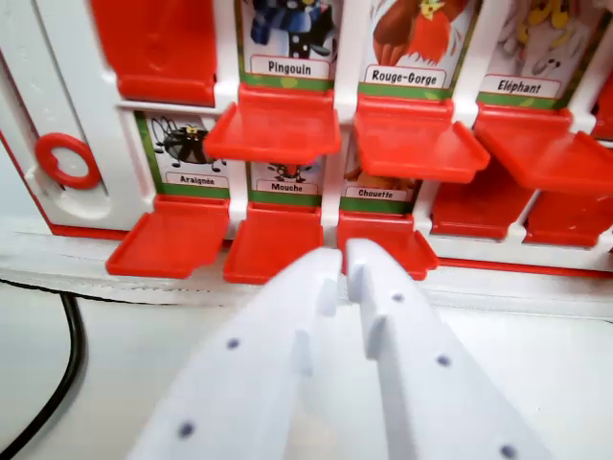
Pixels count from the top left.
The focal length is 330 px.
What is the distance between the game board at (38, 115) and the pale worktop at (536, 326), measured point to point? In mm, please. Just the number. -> 199
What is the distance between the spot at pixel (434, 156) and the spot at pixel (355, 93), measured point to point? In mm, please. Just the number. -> 31
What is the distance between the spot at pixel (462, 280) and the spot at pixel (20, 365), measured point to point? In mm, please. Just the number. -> 186
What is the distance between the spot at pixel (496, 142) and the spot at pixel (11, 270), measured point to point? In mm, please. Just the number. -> 179
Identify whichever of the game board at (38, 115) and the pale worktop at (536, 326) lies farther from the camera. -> pale worktop
